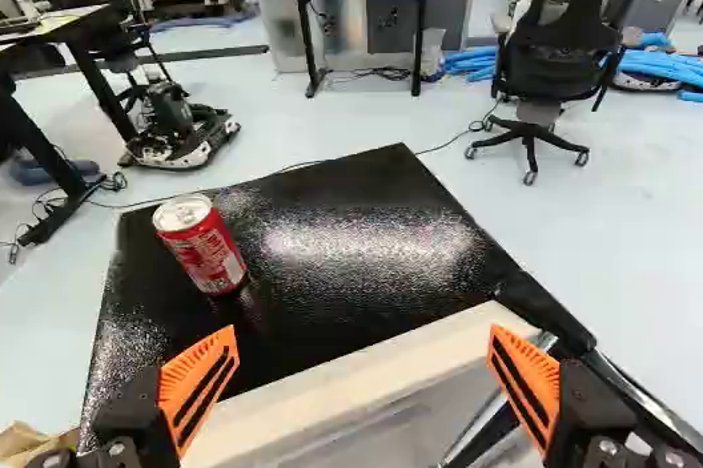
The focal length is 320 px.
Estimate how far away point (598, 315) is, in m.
1.220
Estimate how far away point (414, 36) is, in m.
2.658
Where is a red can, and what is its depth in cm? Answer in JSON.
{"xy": [191, 226], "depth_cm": 29.8}
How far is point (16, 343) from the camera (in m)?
1.247
